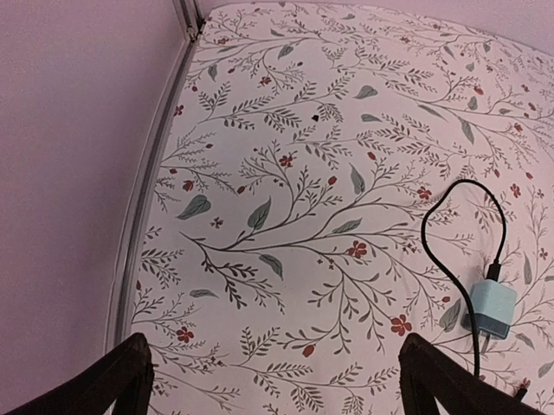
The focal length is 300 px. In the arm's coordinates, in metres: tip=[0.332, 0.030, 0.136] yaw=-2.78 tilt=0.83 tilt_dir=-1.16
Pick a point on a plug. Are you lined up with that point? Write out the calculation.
Plug: at (493, 298)
Spot straight below the gripper: (284, 335)
Gap right in the image ≈ 0.178 m
Gap up in the image ≈ 0.014 m
Image right, in the arm's axes = (cos(yaw), sin(yaw)) = (cos(-2.78), sin(-2.78)) = (-0.935, -0.354)
Image up, in the arm's axes = (-sin(yaw), cos(yaw)) = (0.354, -0.935)
Move = gap right × image right + gap up × image up = 0.178 × (-0.935, -0.354) + 0.014 × (0.354, -0.935) = (-0.161, -0.076) m
Goal = tip + move = (0.332, 0.030) + (-0.161, -0.076) = (0.171, -0.046) m
Length of the move = √((-0.161)² + (-0.076)²) = 0.178 m
Lined up (within 0.02 m)? 0.178 ≥ 0.02, so no
